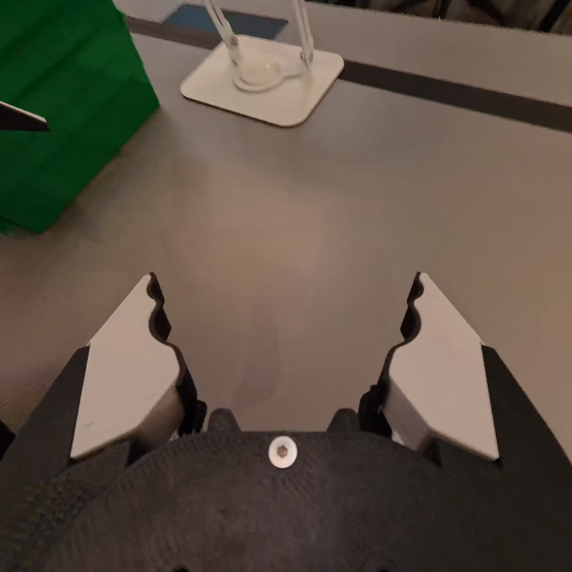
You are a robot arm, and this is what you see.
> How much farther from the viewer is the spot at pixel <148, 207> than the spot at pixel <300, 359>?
The gap is 87 mm.
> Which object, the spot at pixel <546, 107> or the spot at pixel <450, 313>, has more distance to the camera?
The spot at pixel <546, 107>, I'd say.
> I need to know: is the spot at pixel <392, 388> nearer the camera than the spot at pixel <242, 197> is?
Yep.
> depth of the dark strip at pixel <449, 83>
Around 330 mm.
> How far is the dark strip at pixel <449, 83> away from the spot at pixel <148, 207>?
About 439 mm.
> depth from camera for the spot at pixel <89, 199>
I'd say 326 mm.
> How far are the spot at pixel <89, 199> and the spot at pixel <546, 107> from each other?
I'd say 599 mm.
